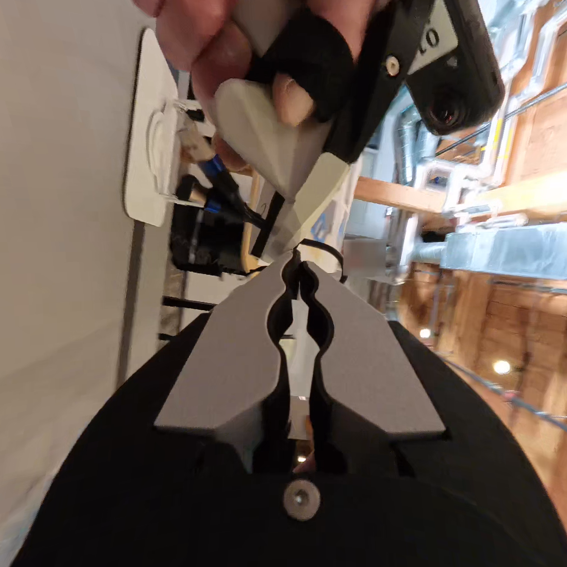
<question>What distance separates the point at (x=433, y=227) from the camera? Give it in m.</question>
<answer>3.612m.</answer>
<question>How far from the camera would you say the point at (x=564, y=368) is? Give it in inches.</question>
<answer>76.3in.</answer>
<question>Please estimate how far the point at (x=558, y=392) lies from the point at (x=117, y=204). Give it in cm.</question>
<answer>274.2cm.</answer>
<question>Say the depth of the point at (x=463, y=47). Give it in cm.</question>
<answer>15.3cm.</answer>
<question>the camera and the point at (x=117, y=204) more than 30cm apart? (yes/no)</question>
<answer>Yes.</answer>
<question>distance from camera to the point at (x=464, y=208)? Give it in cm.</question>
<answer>245.2cm.</answer>
